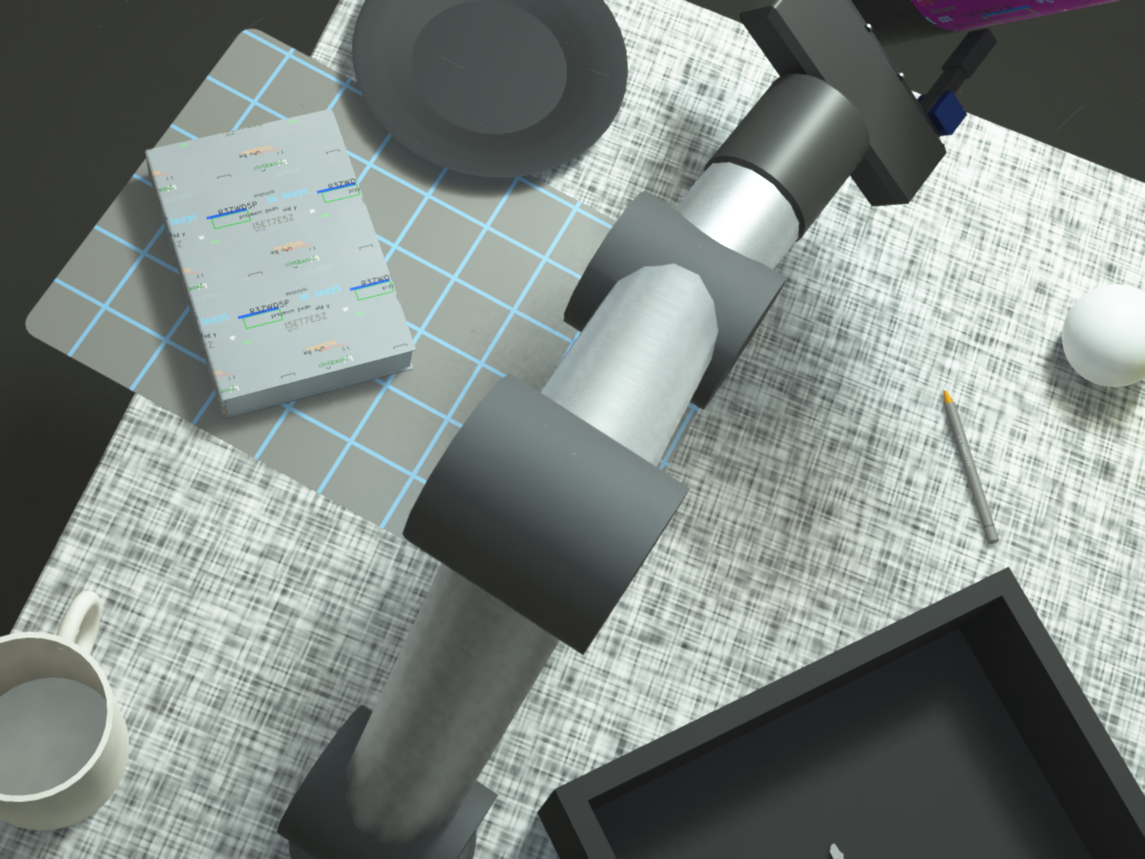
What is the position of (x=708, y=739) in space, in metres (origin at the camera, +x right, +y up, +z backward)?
(0.074, -0.169, -0.951)

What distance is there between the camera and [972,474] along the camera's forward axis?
111.0 cm

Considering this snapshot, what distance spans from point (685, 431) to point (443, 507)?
0.46m

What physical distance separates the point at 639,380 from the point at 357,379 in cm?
37.4

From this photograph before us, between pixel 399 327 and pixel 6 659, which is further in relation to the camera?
pixel 399 327

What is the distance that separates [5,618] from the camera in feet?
5.47

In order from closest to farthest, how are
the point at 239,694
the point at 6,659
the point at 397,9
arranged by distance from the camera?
the point at 6,659 → the point at 239,694 → the point at 397,9

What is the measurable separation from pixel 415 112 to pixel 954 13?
1.210ft

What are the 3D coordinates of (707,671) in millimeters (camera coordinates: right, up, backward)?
(81, -145, -1044)

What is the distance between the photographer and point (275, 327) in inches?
41.45

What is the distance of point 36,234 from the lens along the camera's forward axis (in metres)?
1.82

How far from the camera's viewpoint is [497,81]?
1.17 metres

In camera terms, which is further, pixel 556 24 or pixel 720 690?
pixel 556 24

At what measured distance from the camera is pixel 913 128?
0.95 m

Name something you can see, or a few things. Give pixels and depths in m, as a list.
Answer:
- pen (970, 469): 1.111 m
- plate (491, 79): 1.171 m

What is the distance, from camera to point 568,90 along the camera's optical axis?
1175mm

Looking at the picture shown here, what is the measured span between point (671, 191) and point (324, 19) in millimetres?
930

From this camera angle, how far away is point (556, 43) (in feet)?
3.90
